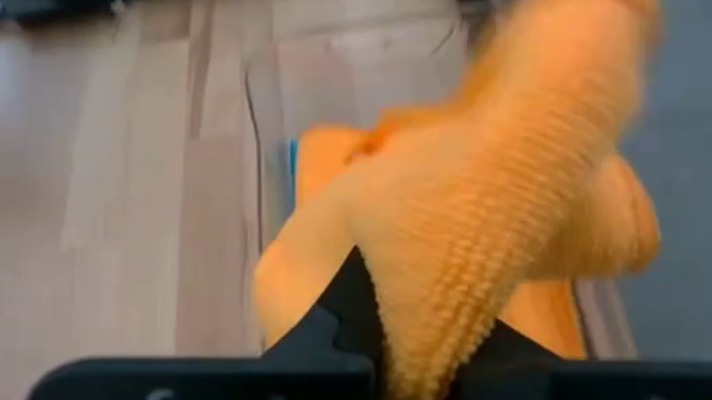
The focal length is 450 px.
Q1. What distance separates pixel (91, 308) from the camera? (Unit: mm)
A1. About 302mm from the camera.

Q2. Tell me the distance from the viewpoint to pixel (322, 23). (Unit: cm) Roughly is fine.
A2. 40cm or so.

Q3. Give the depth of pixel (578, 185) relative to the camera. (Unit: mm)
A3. The depth is 88mm.

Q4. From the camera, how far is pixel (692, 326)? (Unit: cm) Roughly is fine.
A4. Looks like 28cm.

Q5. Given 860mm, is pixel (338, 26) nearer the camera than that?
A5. Yes

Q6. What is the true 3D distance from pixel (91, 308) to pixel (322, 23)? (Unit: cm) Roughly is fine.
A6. It's about 30cm.

